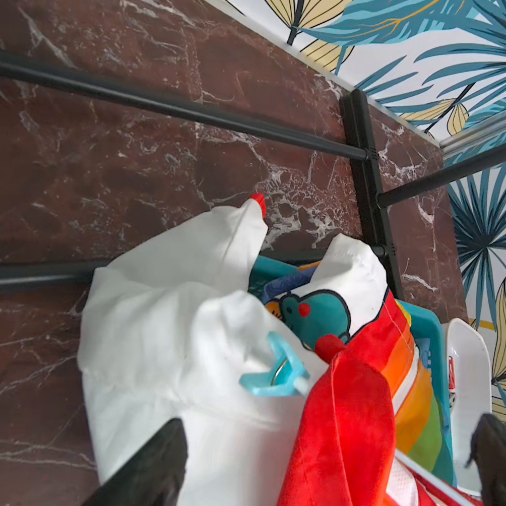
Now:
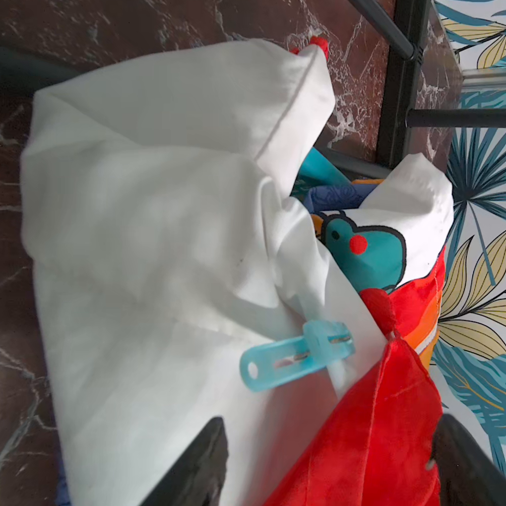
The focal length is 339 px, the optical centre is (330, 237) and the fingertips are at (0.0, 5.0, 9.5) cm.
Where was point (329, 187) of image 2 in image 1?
[281, 278]
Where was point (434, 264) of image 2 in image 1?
[381, 308]
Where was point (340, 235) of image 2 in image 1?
[292, 308]
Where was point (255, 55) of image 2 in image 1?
[212, 217]
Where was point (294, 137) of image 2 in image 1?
[240, 255]
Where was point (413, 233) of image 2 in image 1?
[345, 288]
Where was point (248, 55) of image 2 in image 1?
[208, 218]
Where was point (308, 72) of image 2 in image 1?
[244, 215]
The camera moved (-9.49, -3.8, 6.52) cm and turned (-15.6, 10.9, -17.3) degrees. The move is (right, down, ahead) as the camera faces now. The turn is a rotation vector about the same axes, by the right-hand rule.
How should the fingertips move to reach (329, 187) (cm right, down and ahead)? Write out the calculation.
Same point in image 1: (281, 278)
Lens distortion: small
With the camera's turn undone = (281, 278) rotated by (15.6, -10.9, 17.3) degrees = (216, 158)
Parallax in x = 216 - 329 = -113 px
Pixels from centre = 216 - 330 = -114 px
Depth = (focal length * move right - pixels from centre * move ahead) / parallax = (339 * (-9.49) - (-114) * 6.52) / (-113) = (-3217.11 - (-743.28)) / (-113) = -2473.83 / (-113) = 21.9 cm
Right of the camera: about -0.1 cm
Down from the camera: about -3.0 cm
Offset = (right, down, depth) - fingertips = (-0.1, -3.0, 21.9) - (0.0, 5.0, 9.5) = (-0.1, -8.0, 12.4) cm
Between the fingers? no
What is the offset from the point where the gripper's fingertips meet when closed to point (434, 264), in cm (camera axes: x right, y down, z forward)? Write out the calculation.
Same point in image 1: (381, 308)
Lens distortion: small
With the camera's turn undone = (381, 308) rotated by (15.6, -10.9, 17.3) degrees = (307, 218)
Parallax in x = 307 - 434 = -127 px
Pixels from centre = 307 - 330 = -23 px
Depth = (focal length * move right - pixels from centre * move ahead) / parallax = (339 * (-9.49) - (-23) * 6.52) / (-127) = (-3217.11 - (-149.96)) / (-127) = -3067.15 / (-127) = 24.2 cm
Right of the camera = (x - centre x) * depth / focal length = (434 - 330) * 24.2 / 339 = 7.4 cm
Down from the camera = (y - centre y) * depth / focal length = (264 - 237) * 24.2 / 339 = 1.9 cm
Offset = (right, down, depth) - fingertips = (7.4, 1.9, 24.2) - (0.0, 5.0, 9.5) = (7.4, -3.1, 14.7) cm
Between the fingers? no
